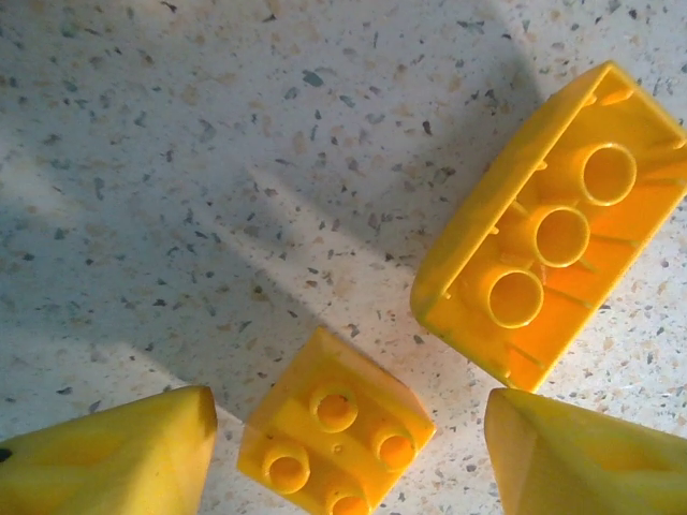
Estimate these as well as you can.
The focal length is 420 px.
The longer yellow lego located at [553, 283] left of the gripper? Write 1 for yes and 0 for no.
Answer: 0
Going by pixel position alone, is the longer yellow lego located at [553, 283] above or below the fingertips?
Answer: Above.
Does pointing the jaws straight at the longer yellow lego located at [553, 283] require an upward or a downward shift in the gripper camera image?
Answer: Up.
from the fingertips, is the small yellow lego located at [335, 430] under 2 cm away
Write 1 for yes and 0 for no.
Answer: 1
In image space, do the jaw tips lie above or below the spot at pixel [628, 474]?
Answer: Above.
